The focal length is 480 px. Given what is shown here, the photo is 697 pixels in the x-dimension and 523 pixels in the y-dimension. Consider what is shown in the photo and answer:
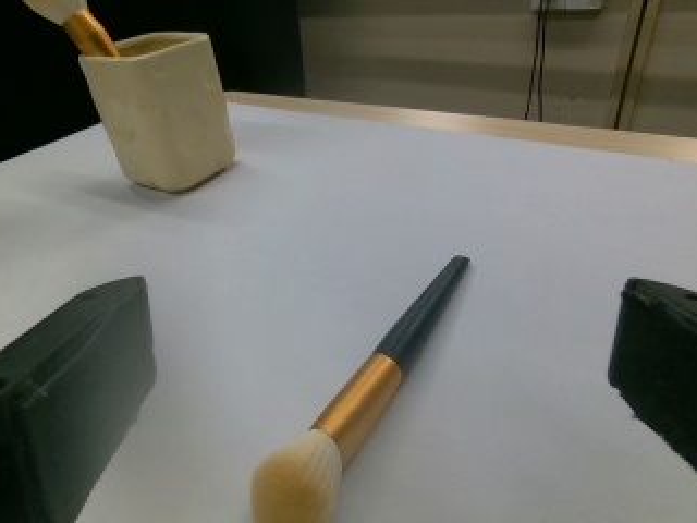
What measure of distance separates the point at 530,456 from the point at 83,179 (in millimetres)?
433

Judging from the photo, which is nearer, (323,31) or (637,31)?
(637,31)

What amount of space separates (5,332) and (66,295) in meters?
0.04

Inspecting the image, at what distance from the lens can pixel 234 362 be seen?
8.94 inches

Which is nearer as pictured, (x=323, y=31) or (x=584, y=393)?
(x=584, y=393)

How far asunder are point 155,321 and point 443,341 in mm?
154

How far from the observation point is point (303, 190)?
36.8 cm

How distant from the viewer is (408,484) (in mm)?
170

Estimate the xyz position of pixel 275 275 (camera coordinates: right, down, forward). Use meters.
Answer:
(-0.043, 0.008, 0.280)

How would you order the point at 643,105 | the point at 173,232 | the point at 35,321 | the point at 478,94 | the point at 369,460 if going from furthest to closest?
1. the point at 478,94
2. the point at 643,105
3. the point at 173,232
4. the point at 35,321
5. the point at 369,460

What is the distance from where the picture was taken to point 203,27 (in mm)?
1086

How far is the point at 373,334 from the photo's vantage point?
0.23m

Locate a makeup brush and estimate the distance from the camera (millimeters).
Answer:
(371, 384), 189 millimeters

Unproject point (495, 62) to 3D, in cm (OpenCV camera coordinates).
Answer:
(42.5, -57.7, 137.5)

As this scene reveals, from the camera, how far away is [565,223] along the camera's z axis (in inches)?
11.62

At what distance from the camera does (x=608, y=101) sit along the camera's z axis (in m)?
1.30

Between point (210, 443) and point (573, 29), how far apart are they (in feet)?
4.62

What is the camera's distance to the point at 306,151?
1.409 ft
